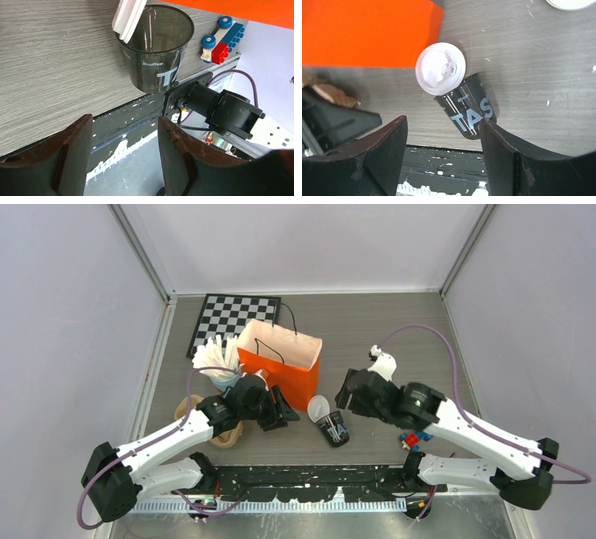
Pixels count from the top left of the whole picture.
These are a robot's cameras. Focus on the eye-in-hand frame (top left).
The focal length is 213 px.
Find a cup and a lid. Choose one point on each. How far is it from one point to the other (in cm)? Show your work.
Cup: at (158, 56), depth ≈ 22.4 cm
Lid: at (128, 16), depth ≈ 18.6 cm
Offset across the image ≈ 4.2 cm
Depth offset = 22.4 - 18.6 = 3.8 cm
Total distance = √(offset across the image² + depth offset²) = √(4.2² + 3.8²) = 5.7 cm
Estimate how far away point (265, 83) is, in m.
0.667
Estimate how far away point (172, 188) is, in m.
0.097
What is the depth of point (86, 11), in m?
0.220
